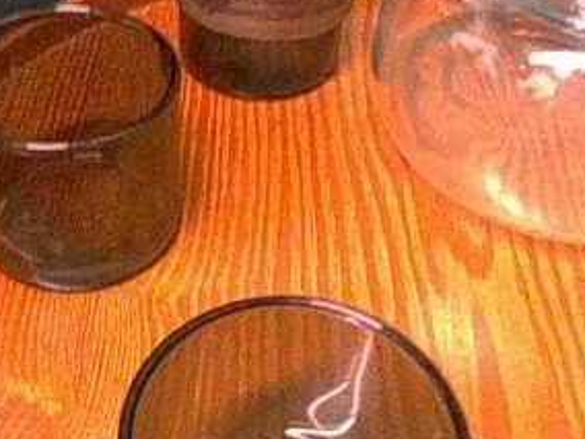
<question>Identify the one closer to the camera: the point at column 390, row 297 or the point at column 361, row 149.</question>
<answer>The point at column 390, row 297.</answer>
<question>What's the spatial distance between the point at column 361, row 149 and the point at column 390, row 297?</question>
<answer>71 millimetres.</answer>
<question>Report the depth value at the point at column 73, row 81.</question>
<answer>263 millimetres.</answer>
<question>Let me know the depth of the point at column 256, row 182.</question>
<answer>285 millimetres.</answer>
